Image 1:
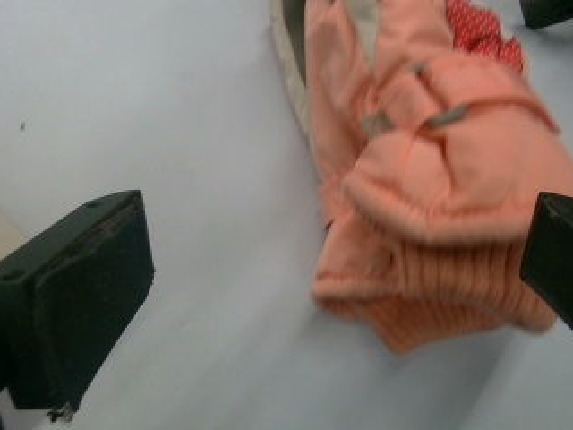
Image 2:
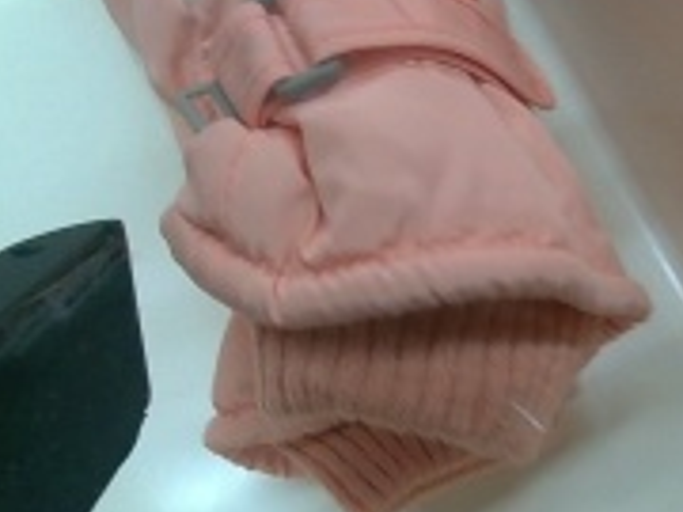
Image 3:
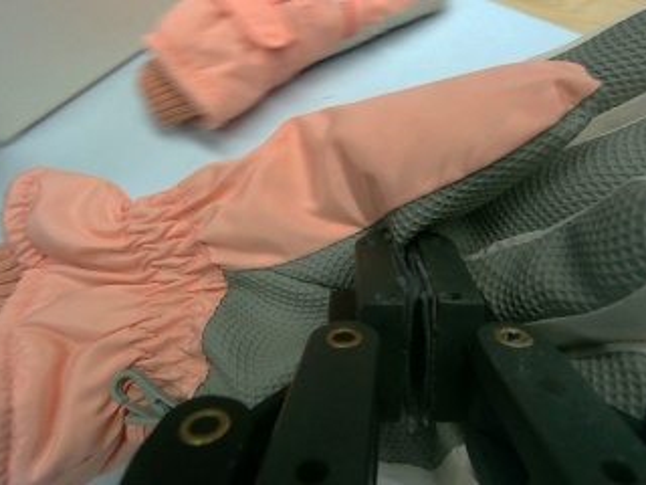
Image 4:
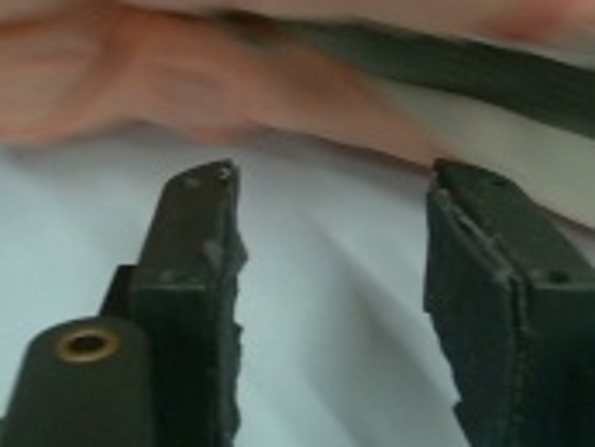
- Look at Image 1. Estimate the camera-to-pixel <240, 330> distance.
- About 18.2cm
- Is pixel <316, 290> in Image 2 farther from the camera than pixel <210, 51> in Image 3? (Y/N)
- N
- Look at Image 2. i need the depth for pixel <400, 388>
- About 14.1cm
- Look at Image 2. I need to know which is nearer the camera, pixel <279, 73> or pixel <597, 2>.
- Pixel <279, 73>
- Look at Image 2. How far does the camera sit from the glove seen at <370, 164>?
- About 13.7cm
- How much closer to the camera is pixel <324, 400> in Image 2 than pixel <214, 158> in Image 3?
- 11.0cm
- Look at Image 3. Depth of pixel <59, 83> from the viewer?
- About 29.4cm
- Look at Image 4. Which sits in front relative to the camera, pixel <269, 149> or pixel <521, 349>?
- Pixel <521, 349>
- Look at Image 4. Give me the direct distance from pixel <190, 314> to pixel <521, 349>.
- About 3.2cm
